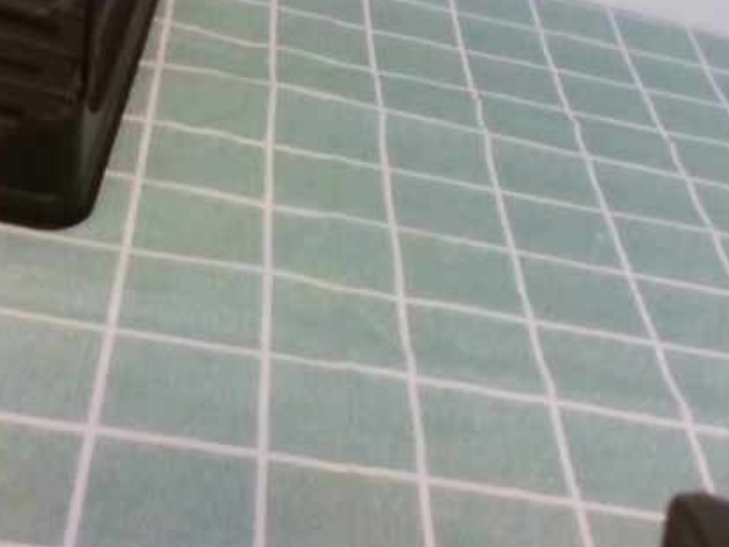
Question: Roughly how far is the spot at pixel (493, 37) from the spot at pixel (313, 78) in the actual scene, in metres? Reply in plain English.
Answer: roughly 0.114 meters

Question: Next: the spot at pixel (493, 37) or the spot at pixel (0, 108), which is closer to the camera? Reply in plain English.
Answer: The spot at pixel (0, 108) is in front.

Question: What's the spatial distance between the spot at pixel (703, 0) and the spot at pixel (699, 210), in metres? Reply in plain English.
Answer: That's roughly 0.179 meters.

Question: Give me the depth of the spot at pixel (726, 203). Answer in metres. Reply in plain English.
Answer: About 0.455 meters.

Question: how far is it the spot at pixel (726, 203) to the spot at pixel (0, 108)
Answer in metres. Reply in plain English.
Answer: 0.293 meters

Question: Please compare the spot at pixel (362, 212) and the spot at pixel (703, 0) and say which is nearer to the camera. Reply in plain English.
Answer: Looks like the spot at pixel (362, 212).

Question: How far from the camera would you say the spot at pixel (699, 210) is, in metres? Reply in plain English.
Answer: It's 0.445 meters away.

